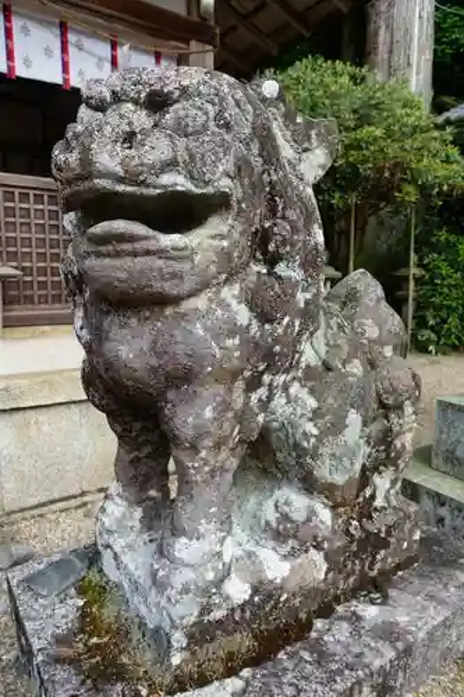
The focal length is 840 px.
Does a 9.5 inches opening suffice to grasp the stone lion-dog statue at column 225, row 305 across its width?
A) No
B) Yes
A
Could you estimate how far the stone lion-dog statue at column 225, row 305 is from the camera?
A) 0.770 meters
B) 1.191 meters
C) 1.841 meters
B
